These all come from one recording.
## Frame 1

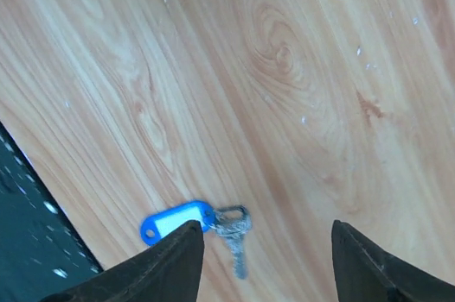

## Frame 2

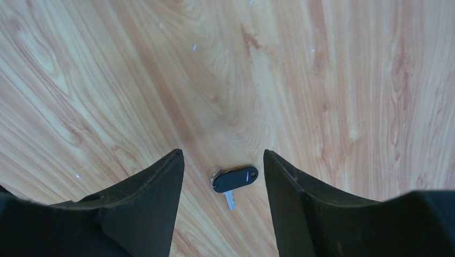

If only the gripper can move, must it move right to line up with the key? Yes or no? yes
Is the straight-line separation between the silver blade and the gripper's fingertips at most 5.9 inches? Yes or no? yes
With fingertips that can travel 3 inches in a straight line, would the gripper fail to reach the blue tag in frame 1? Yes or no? yes
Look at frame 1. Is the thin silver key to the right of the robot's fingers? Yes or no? no
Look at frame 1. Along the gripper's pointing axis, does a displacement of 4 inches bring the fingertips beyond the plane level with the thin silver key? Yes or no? yes
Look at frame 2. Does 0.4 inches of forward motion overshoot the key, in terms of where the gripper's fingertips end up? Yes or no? no
